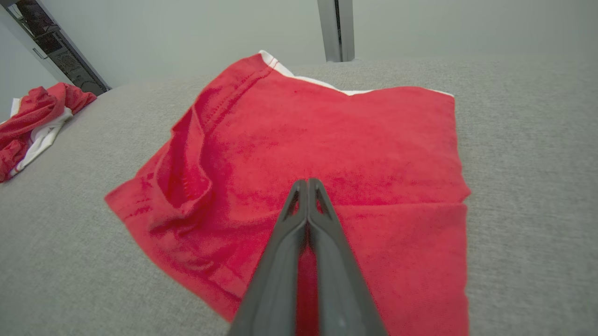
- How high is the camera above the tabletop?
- 13.1 centimeters
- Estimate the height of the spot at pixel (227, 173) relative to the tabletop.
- 4.1 centimeters
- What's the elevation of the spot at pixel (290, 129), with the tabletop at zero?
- 4.6 centimeters
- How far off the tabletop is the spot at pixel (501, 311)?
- 0.0 centimeters
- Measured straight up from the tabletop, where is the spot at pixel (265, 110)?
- 5.1 centimeters
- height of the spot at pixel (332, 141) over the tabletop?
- 4.3 centimeters
